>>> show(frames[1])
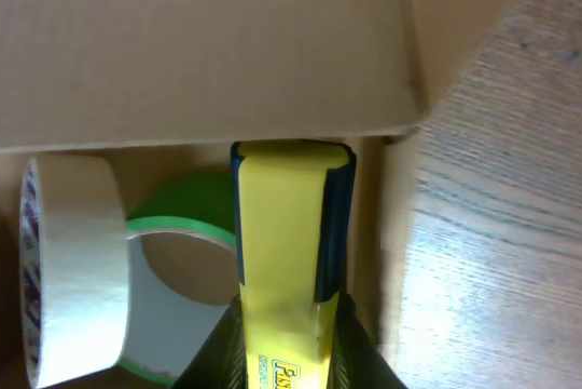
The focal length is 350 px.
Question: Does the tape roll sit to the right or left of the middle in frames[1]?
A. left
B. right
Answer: A

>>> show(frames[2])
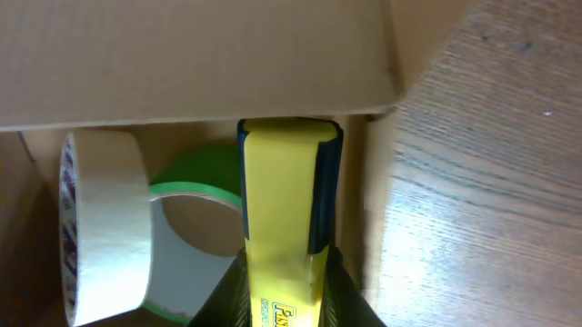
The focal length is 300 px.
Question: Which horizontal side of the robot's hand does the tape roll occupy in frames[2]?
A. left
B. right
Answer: A

